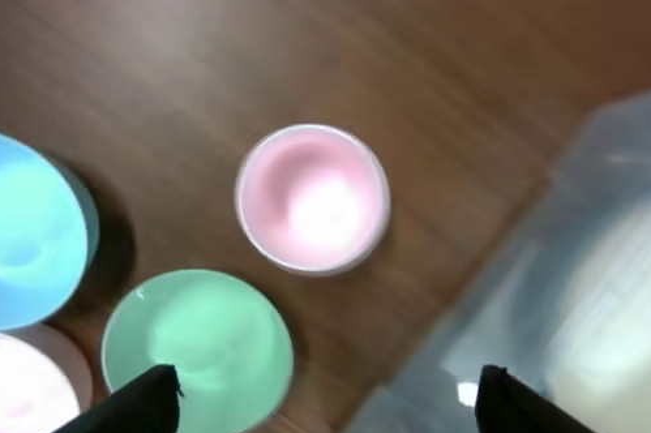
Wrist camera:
**Please state where the pink cup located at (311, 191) is relative to the camera as three numbers (x, y, z) in metres, using axes x right, y down, z forward.**
[-0.014, -0.031, 0.297]

